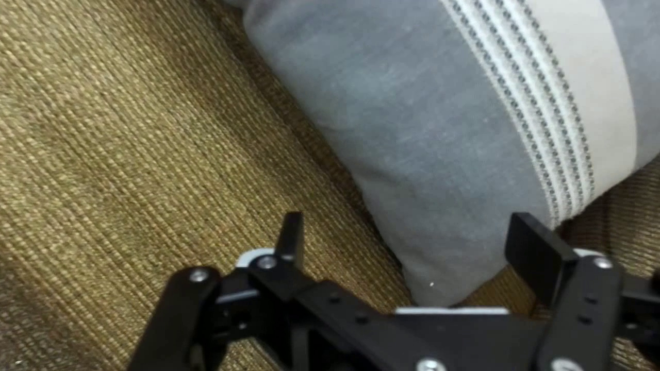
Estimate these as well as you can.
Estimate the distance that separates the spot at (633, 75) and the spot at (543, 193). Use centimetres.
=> 6 cm
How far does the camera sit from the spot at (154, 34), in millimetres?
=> 203 mm
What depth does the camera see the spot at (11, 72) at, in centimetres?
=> 17 cm
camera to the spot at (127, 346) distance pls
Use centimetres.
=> 18 cm
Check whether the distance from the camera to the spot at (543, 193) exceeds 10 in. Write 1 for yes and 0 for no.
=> 0
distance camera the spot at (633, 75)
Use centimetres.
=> 16 cm
